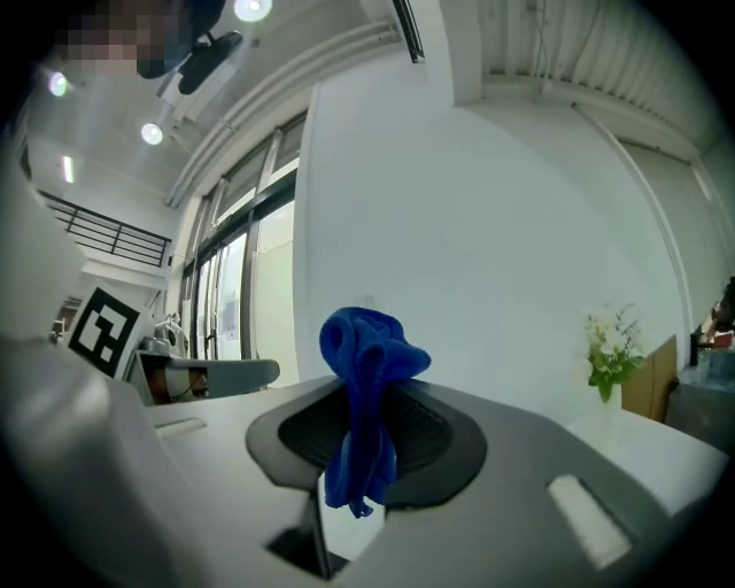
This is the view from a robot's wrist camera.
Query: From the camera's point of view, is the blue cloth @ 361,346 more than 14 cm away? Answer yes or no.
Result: No.
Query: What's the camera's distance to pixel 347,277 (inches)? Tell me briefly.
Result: Relative to the camera, pixel 347,277 sits at a depth of 30.4 in.
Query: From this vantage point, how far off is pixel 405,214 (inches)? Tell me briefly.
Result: Pixel 405,214 sits 28.6 in from the camera.
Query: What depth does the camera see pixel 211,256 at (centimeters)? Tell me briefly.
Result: From where the picture was taken, pixel 211,256 is about 201.3 cm away.
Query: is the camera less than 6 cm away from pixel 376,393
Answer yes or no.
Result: No.
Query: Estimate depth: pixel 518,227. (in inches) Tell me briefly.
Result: The depth of pixel 518,227 is 21.7 in.
